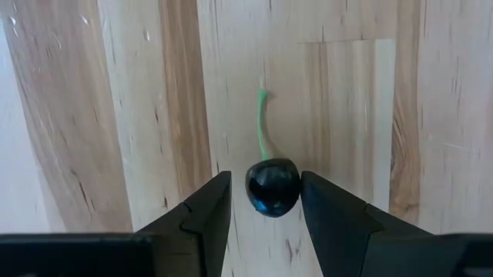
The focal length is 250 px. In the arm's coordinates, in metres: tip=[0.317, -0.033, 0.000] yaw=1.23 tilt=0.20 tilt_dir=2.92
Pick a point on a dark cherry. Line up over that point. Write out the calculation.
Dark cherry: pixel (271, 187)
Going straight down, the gripper lands at: (271, 184)
Gap right in the picture ≈ -0.001 m
Gap up in the picture ≈ 0.001 m
Picture right, in the arm's axes = (cos(yaw), sin(yaw)) = (cos(1.23), sin(1.23)) = (0.334, 0.942)
Picture up, in the arm's axes = (-sin(yaw), cos(yaw)) = (-0.942, 0.334)
Move = gap right · picture right + gap up · picture up = -0.001 · (0.334, 0.942) + 0.001 · (-0.942, 0.334) = (-0.001, -0.001) m
Goal = tip + move = (0.317, -0.033) + (-0.001, -0.001) = (0.316, -0.034) m
Distance to move = √((-0.001)² + (-0.001)²) = 0.001 m
Already lined up (within 0.02 m)? 0.001 < 0.02, so yes
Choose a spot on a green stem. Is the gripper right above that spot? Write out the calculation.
Green stem: pixel (260, 123)
Going straight down, the gripper lands at: (271, 184)
Gap right in the picture ≈ -0.005 m
Gap up in the picture ≈ 0.026 m
Picture right, in the arm's axes = (cos(yaw), sin(yaw)) = (cos(1.23), sin(1.23)) = (0.334, 0.942)
Picture up, in the arm's axes = (-sin(yaw), cos(yaw)) = (-0.942, 0.334)
Move = gap right · picture right + gap up · picture up = -0.005 · (0.334, 0.942) + 0.026 · (-0.942, 0.334) = (-0.026, 0.004) m
Goal = tip + move = (0.317, -0.033) + (-0.026, 0.004) = (0.291, -0.029) m
Distance to move = √((-0.026)² + 0.004²) = 0.026 m
Lined up (within 0.02 m)? 0.026 ≥ 0.02, so no
